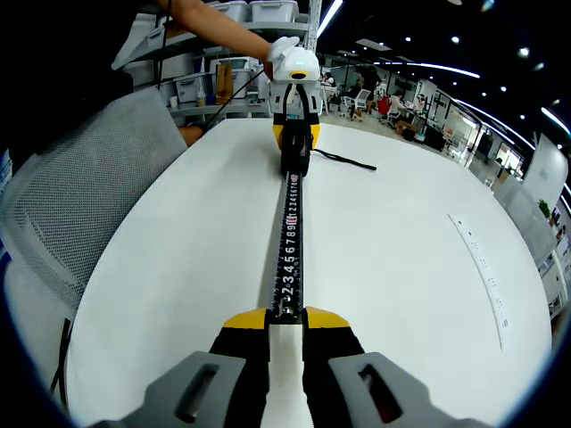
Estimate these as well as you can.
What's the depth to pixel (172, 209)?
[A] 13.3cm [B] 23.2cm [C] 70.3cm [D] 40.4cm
B
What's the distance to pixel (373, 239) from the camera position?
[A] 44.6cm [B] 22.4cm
B
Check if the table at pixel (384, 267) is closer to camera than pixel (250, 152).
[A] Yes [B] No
A
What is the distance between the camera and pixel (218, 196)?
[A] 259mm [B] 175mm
A
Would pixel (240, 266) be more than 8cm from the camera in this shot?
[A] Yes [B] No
A
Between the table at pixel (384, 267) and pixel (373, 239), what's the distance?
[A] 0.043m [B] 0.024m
A
